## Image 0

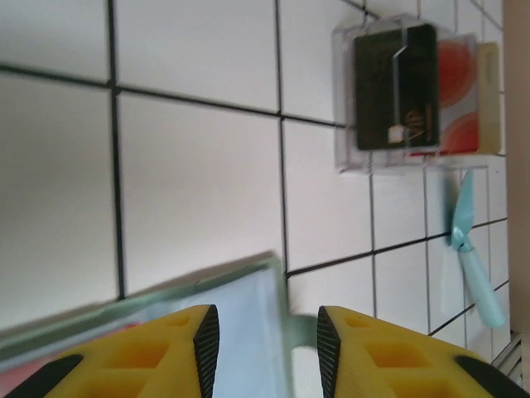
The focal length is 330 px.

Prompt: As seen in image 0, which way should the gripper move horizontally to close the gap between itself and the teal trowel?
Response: right

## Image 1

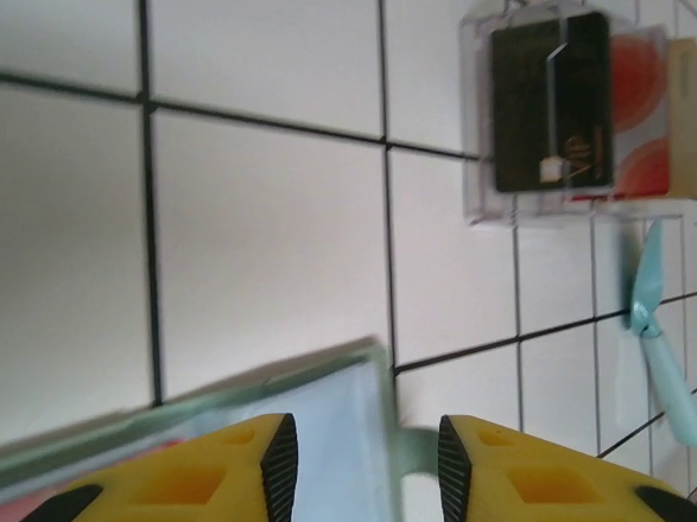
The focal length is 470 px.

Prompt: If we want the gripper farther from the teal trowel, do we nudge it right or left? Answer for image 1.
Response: left

